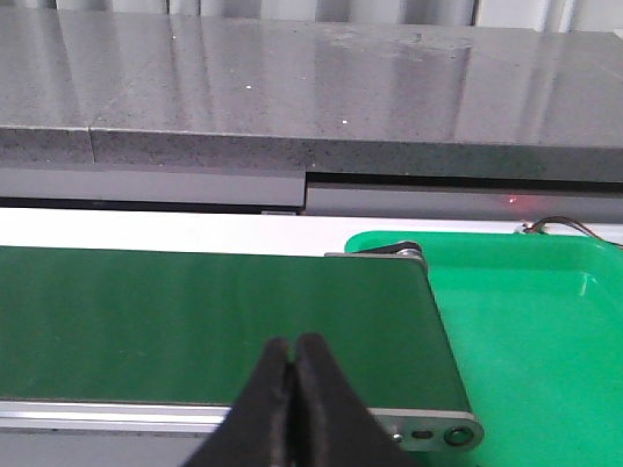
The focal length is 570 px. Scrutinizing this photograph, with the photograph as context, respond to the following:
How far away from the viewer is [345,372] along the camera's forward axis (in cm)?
33.9

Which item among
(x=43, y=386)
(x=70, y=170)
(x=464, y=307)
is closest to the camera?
(x=43, y=386)

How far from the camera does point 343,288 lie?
0.41m

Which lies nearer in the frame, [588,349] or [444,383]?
[444,383]

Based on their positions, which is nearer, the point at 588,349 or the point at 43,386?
the point at 43,386

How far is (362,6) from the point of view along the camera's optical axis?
1.11 meters

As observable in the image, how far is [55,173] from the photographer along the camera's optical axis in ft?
1.98

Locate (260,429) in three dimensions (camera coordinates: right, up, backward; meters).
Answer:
(-0.007, -0.027, -0.079)

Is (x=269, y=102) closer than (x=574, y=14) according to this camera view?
Yes

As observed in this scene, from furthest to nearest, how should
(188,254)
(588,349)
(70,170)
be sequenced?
(70,170) → (588,349) → (188,254)

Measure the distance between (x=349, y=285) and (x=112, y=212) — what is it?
12.87 inches

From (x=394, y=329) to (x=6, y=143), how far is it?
0.45m

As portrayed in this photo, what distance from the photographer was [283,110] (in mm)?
654

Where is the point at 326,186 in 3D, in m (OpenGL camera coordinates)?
(0.016, 0.052, -0.629)

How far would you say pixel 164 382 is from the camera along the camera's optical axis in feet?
1.07

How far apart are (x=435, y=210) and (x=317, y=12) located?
2.038 ft

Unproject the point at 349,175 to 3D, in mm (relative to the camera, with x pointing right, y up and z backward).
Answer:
(42, 64, -636)

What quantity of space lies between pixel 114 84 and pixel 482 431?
1.945 feet

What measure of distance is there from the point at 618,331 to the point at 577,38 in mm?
758

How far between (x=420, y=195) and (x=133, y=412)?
41.4 centimetres

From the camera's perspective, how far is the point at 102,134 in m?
0.58

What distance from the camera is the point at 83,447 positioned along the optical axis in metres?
0.36

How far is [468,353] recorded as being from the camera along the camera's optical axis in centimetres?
45.8
